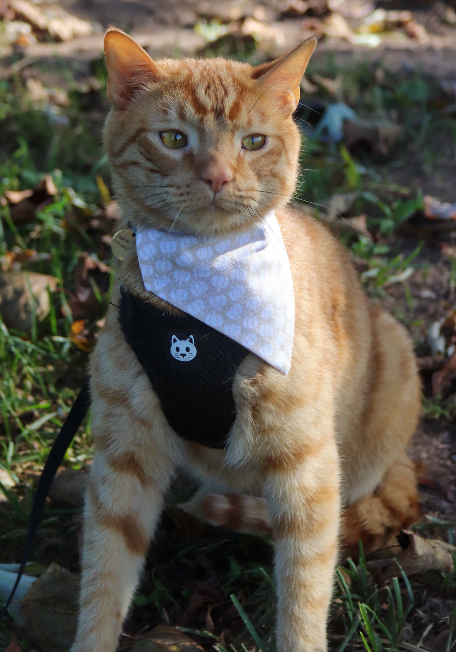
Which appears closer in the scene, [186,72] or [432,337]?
[186,72]

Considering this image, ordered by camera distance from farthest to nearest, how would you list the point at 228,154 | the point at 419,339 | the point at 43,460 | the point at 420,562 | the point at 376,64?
the point at 376,64, the point at 419,339, the point at 43,460, the point at 420,562, the point at 228,154

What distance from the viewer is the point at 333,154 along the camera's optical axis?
4.00 meters

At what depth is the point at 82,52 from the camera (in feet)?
17.6

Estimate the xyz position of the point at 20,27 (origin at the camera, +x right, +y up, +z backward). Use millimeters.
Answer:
(-1897, 2737, -5703)

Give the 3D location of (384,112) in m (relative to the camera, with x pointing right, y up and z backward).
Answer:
(1.08, 1.47, -4.30)

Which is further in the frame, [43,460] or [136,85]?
[43,460]

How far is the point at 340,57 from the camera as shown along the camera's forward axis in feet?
16.5

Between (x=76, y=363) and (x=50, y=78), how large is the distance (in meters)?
3.04

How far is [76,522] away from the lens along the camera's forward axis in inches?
88.8

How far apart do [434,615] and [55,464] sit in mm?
1291

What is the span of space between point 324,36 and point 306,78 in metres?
1.31

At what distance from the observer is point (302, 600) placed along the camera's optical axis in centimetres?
173

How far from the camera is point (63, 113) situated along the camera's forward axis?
14.9 feet

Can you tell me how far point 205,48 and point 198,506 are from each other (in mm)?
3966

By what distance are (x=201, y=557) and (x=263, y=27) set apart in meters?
4.79

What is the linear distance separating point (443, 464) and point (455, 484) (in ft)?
0.34

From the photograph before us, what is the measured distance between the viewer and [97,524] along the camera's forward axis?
6.02 feet

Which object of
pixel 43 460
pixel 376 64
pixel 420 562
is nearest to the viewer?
pixel 420 562

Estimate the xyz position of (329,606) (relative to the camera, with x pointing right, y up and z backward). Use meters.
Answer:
(0.32, -0.87, -1.94)

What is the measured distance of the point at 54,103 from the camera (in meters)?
4.64

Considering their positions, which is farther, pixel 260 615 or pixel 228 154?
pixel 260 615

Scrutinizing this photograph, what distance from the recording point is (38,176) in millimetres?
3822
